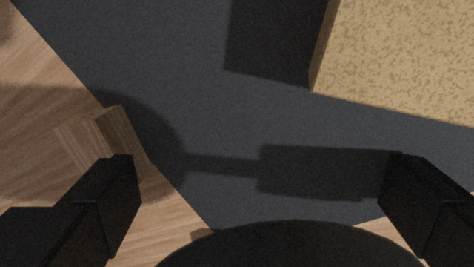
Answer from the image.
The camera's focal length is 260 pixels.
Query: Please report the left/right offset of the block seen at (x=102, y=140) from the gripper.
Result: I'd say 7.4 centimetres left.
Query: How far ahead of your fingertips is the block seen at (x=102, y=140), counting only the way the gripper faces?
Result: Roughly 1.3 centimetres.
